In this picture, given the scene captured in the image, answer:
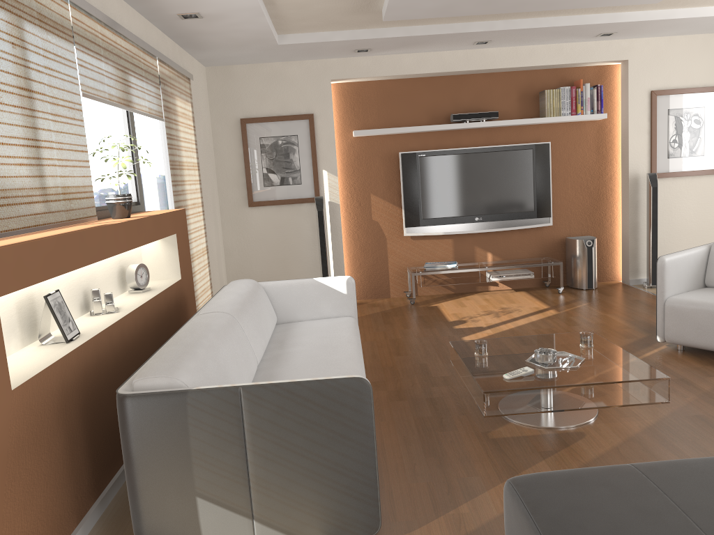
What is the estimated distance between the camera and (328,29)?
17.3 feet

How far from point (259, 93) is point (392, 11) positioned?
6.81 feet

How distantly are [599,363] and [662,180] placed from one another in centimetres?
397

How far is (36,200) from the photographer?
97.7 inches

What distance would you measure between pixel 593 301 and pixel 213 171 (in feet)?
12.8

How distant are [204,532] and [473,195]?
16.3ft

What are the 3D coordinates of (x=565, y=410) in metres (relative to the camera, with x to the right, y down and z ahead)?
(1.00, 0.69, 2.96)

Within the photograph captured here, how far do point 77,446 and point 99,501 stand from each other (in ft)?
1.01

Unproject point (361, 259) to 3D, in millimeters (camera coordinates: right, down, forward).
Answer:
(49, -87, 6690)

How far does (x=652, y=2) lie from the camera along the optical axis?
476 centimetres

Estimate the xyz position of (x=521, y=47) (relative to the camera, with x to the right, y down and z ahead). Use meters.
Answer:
(1.64, -2.20, 6.17)

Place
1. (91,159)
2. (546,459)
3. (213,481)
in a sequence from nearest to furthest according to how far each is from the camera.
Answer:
1. (213,481)
2. (546,459)
3. (91,159)

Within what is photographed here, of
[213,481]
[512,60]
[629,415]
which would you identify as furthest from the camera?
[512,60]

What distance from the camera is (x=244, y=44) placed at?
17.1 ft

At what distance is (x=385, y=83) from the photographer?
643 centimetres

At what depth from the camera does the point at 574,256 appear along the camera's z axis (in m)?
6.51

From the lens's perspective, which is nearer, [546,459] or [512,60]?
[546,459]

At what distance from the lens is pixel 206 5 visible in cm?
401

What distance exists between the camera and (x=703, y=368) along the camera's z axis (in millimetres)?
3905

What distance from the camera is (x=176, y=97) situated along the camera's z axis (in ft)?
15.8

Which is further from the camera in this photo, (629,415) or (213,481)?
(629,415)

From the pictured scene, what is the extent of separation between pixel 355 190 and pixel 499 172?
153 centimetres

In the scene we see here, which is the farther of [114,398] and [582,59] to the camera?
[582,59]
